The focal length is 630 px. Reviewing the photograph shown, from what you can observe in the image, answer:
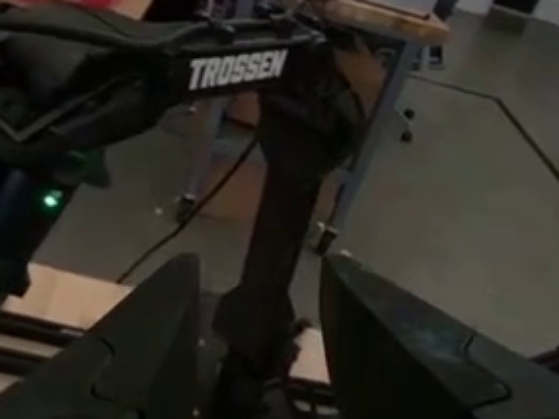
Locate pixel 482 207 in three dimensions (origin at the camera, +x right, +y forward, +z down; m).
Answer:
(1.049, 3.435, -0.015)

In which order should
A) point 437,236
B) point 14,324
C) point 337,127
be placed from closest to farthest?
point 337,127 → point 14,324 → point 437,236

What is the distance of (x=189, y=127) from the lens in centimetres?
313.9

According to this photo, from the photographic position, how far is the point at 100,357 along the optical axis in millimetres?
68

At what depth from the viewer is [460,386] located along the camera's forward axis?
0.067 metres

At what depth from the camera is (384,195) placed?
3194mm

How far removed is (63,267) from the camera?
2.071 meters

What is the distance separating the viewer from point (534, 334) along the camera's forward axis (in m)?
2.621

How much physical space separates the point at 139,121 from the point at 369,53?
218.6 centimetres

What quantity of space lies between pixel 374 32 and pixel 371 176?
131.9 cm

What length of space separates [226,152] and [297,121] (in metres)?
1.860

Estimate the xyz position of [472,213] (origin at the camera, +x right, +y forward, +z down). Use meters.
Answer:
(0.974, 3.350, 0.015)

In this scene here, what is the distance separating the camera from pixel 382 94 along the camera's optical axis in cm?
227.6

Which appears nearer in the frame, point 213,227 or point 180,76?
point 180,76

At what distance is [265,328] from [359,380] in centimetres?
59.3

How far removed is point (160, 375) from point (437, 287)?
8.870 ft

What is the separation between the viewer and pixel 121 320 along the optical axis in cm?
7.7

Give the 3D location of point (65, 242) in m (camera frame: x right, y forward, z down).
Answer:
(-0.759, 2.171, 0.117)

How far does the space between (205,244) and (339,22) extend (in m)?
0.960

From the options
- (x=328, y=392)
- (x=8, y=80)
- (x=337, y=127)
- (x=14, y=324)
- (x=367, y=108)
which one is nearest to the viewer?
(x=8, y=80)

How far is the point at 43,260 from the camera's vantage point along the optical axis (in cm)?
206.7

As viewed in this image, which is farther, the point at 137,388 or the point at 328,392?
the point at 328,392

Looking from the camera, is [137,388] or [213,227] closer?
[137,388]
